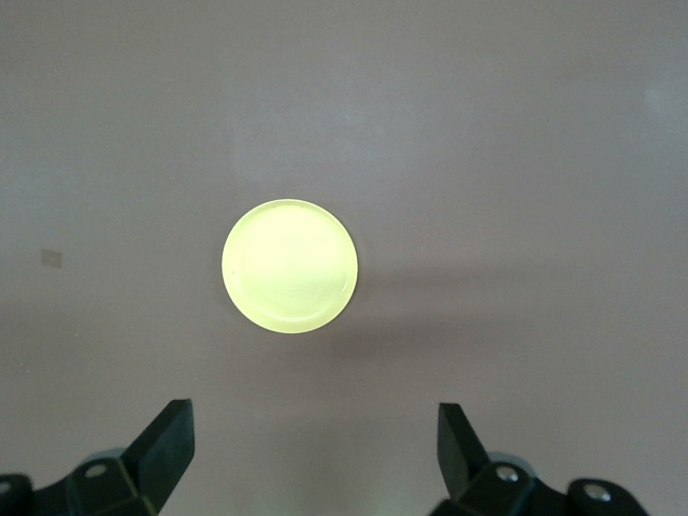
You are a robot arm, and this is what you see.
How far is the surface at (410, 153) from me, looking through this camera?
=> The camera is 0.557 m from the surface at (410, 153).
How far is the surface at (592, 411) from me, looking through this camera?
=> The camera is 0.595 m from the surface at (592, 411).
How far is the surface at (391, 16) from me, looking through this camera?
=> The camera is 0.534 m from the surface at (391, 16).
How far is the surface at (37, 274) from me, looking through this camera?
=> The camera is 0.599 m from the surface at (37, 274).
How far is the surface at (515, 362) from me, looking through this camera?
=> The camera is 0.590 m from the surface at (515, 362).
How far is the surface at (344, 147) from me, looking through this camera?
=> The camera is 0.560 m from the surface at (344, 147).
